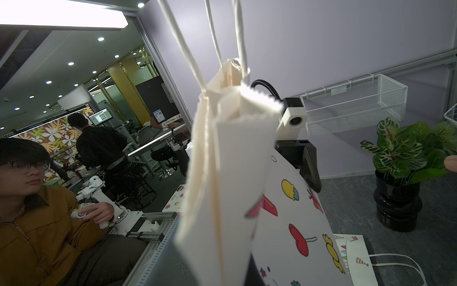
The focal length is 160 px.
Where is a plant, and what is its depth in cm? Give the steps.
Position in the image: (411, 150)
Opposite edges: (406, 184), (410, 125)
Span in pixels = √((410 − 406)² + (184 − 125)²) = 59 px
True span ≈ 14.8 cm
Distance from the camera = focal length × true span ÷ span in pixels = 160 × 14.8 ÷ 59 = 40.1 cm
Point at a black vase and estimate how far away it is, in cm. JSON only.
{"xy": [399, 203], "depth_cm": 46.0}
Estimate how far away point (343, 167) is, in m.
0.73
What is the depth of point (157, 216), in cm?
98.0
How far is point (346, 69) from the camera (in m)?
0.58
